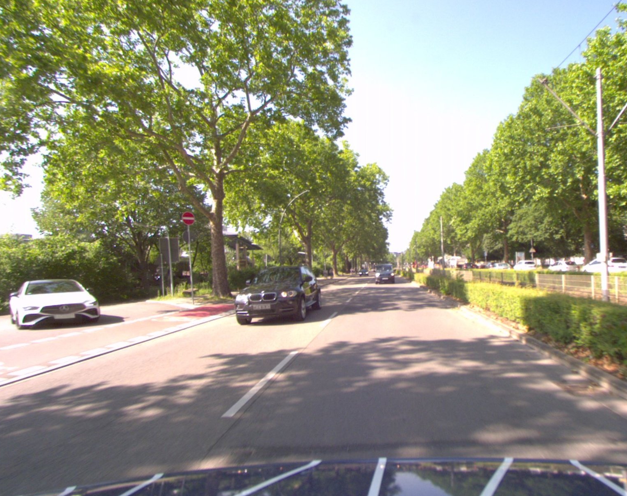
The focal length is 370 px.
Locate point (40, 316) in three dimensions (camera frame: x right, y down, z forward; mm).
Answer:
(-7356, 1985, 12019)

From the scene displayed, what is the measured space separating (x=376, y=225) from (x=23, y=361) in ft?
224

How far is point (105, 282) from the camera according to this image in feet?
90.9

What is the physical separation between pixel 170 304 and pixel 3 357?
11087mm

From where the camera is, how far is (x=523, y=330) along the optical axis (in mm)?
7131

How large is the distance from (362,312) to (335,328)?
3.38 meters

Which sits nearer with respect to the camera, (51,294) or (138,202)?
(51,294)

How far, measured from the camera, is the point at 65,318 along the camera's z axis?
1225 centimetres

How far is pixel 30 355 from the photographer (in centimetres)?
915

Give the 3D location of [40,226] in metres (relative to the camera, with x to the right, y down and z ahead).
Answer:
(-18.50, -1.36, 30.67)

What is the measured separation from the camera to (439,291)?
17.2m

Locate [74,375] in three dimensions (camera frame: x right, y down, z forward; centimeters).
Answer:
(-421, 235, 767)

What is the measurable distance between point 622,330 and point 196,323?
12208mm

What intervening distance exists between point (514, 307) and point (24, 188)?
17.3m

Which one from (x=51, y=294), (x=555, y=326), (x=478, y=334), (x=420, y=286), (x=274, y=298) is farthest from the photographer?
(x=420, y=286)

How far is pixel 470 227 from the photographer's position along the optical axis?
60.4 metres

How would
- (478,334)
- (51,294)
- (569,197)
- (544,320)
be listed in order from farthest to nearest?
(569,197), (51,294), (478,334), (544,320)

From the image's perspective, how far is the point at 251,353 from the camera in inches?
315

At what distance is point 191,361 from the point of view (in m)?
7.77

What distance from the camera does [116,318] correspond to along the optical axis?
603 inches

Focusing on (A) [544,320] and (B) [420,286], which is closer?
(A) [544,320]

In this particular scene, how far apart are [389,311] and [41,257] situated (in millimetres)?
20613

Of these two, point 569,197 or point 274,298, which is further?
point 569,197
